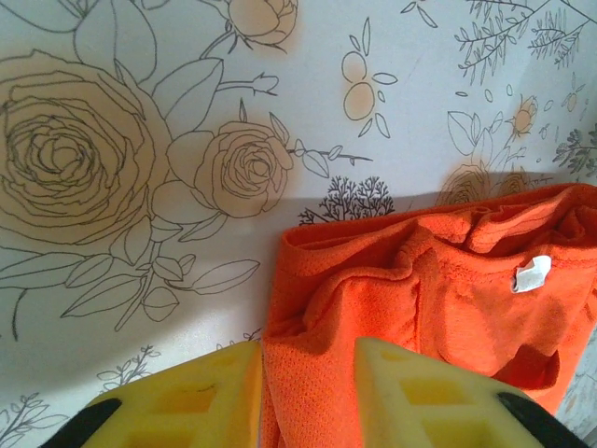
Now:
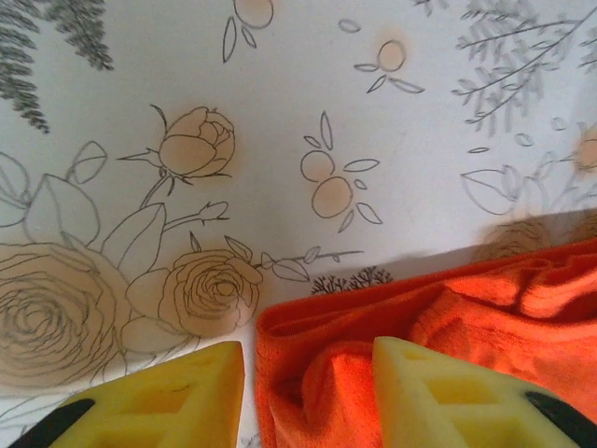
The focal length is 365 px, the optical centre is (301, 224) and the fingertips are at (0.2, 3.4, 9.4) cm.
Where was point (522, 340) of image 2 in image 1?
[466, 271]
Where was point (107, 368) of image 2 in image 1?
[131, 232]
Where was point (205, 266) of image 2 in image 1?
[247, 139]
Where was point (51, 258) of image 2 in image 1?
[97, 87]
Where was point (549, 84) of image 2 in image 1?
[510, 55]
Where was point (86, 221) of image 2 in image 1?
[143, 55]
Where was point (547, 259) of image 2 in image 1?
[487, 207]
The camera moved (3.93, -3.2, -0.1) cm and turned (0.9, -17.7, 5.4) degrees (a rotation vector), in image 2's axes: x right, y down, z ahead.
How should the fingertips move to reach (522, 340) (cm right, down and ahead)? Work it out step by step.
Match in image 1: (466, 271)
Lens distortion: small
With the camera's turn undone = (466, 271) rotated by (-0.9, 17.7, -5.4) degrees = (636, 263)
Disparity in x = 636 - 522 = 114 px
Pixels from centre = 636 - 301 = 335 px
Depth = (focal length * move right - pixels from centre * move ahead) / disparity = (365 * 3.93 - 335 * (-0.1)) / 114 = (1434.45 - (-33.5)) / 114 = 1467.95 / 114 = 12.9 cm
Right of the camera ≈ 8.0 cm
Down from the camera ≈ 4.1 cm
Offset = (right, down, depth) - fingertips = (8.0, 4.1, 12.9) - (0.2, 3.4, 9.4) = (7.8, 0.7, 3.5) cm
Between the fingers? no
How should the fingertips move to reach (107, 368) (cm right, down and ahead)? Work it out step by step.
Match in image 1: (131, 232)
Lens distortion: small
With the camera's turn undone = (131, 232) rotated by (-0.9, 17.7, -5.4) degrees = (256, 246)
Disparity in x = 256 - 107 = 149 px
Pixels from centre = 256 - 301 = -45 px
Depth = (focal length * move right - pixels from centre * move ahead) / disparity = (365 * 3.93 - (-45) * (-0.1)) / 149 = (1434.45 - 4.5) / 149 = 1429.95 / 149 = 9.6 cm
Right of the camera = (x - centre x) * depth / focal length = (107 - 301) * 9.6 / 365 = -5.1 cm
Down from the camera = (y - centre y) * depth / focal length = (368 - 224) * 9.6 / 365 = 3.8 cm
Offset = (right, down, depth) - fingertips = (-5.1, 3.8, 9.6) - (0.2, 3.4, 9.4) = (-5.3, 0.4, 0.2) cm
Between the fingers? no
